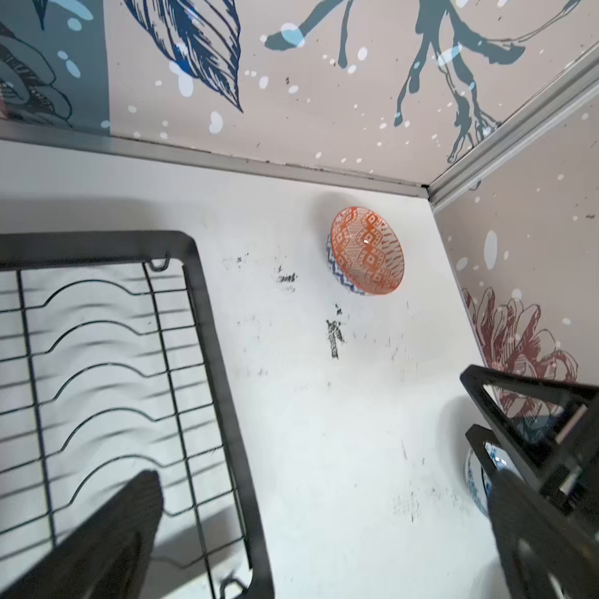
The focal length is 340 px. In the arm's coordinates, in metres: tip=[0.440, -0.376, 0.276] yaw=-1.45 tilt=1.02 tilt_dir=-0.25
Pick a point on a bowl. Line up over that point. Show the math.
Bowl: at (366, 256)
Going straight down, the gripper lands at: (167, 475)
Offset right in the image ≈ 0.218 m
Offset up in the image ≈ 0.261 m
Image right, in the arm's axes = (cos(yaw), sin(yaw)) = (cos(-1.45), sin(-1.45)) = (0.121, -0.993)
Image up, in the arm's axes = (-sin(yaw), cos(yaw)) = (0.993, 0.121)
Move = offset right × image right + offset up × image up = 0.218 × (0.121, -0.993) + 0.261 × (0.993, 0.121) = (0.286, -0.185) m
Goal = tip + move = (0.440, -0.376) + (0.286, -0.185) = (0.726, -0.561) m
Length of the move = √(0.286² + (-0.185)²) = 0.341 m
Lined up before the move (within 0.02 m)? 0.341 ≥ 0.02, so no
